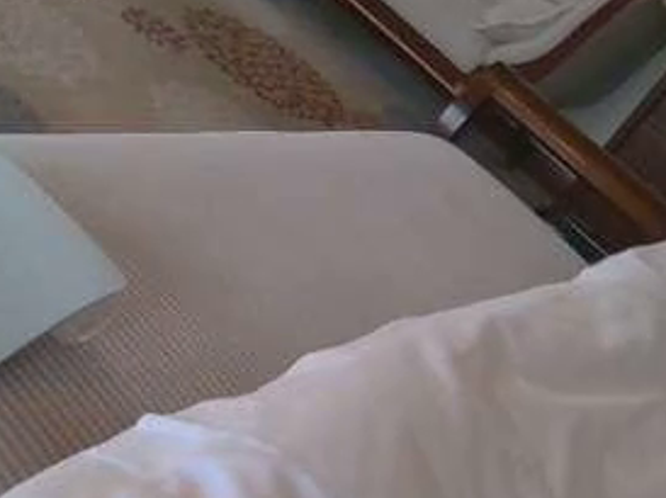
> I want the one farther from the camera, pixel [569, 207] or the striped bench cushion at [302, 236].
pixel [569, 207]
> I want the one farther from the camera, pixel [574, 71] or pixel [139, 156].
pixel [574, 71]
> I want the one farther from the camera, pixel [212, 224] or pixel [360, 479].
pixel [212, 224]
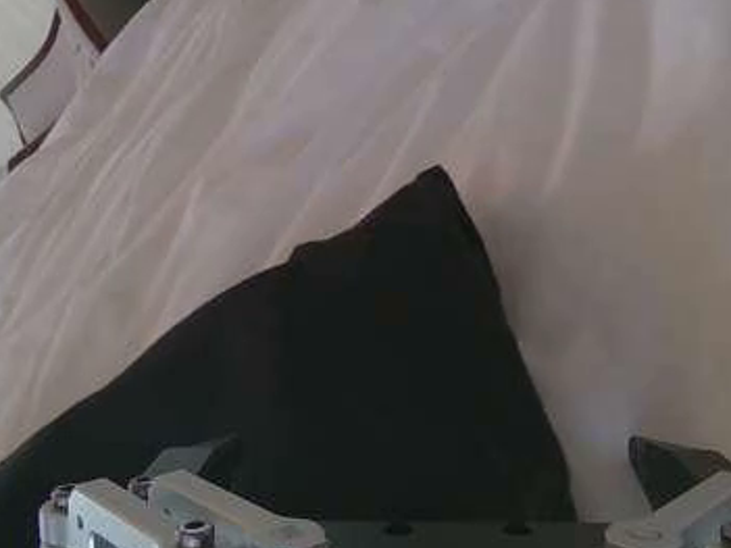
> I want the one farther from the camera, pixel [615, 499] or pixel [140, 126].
pixel [140, 126]
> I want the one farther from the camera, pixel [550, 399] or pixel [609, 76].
pixel [609, 76]
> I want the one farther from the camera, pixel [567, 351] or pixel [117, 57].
pixel [117, 57]
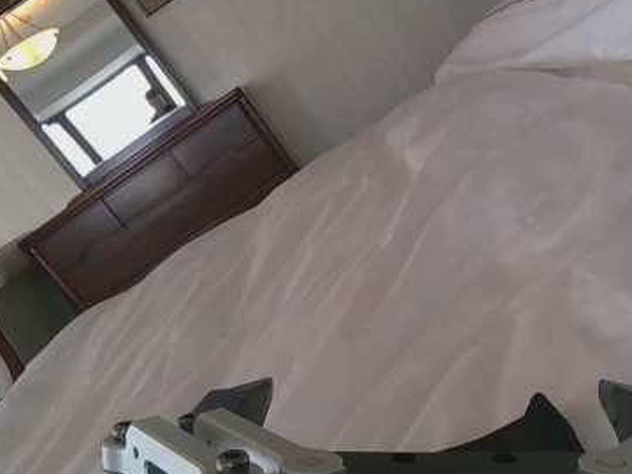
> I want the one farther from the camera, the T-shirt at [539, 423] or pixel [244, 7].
pixel [244, 7]
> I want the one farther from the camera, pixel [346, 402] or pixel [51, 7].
pixel [51, 7]
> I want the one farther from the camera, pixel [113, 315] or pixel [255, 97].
pixel [255, 97]
